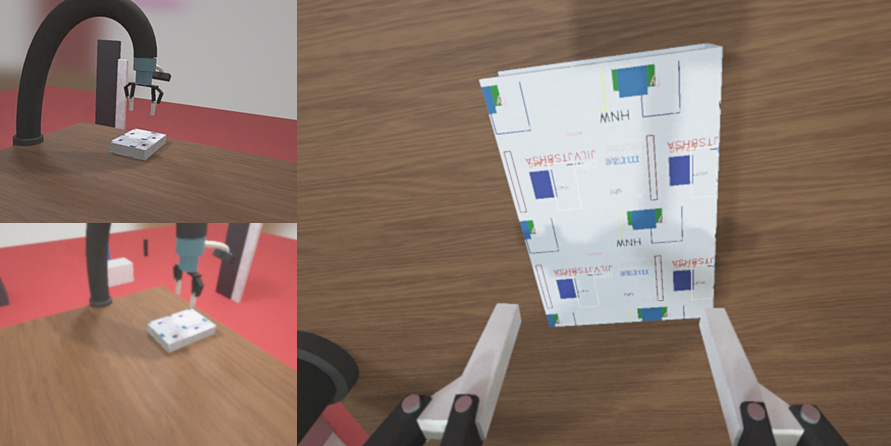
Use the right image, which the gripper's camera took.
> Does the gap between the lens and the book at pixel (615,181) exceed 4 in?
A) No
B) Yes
B
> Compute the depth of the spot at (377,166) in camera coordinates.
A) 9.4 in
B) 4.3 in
A
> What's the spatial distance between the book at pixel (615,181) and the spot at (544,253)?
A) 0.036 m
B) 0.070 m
B
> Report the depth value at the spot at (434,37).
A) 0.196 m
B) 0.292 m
A
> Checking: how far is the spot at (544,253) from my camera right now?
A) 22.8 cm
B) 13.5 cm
A
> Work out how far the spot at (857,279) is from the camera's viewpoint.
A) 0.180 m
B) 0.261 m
B
